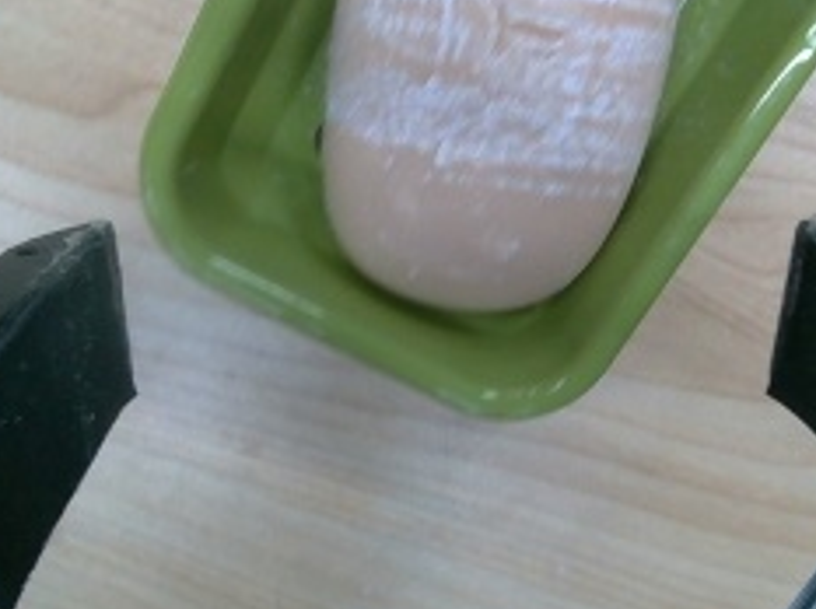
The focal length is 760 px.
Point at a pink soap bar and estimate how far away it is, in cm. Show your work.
Position in the image: (499, 61)
Opposite edges: (330, 45), (665, 73)
Size in the image = √((665 - 330)² + (73 - 45)²) = 336 px
True size ≈ 5.2 cm
Distance from the camera = focal length · true size / size in the image = 760 · 5.2 / 336 = 11.8 cm
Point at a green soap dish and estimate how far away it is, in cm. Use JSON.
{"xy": [246, 190], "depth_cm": 15.3}
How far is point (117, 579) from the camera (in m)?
0.196
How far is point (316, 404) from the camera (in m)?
0.182
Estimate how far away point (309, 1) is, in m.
0.144
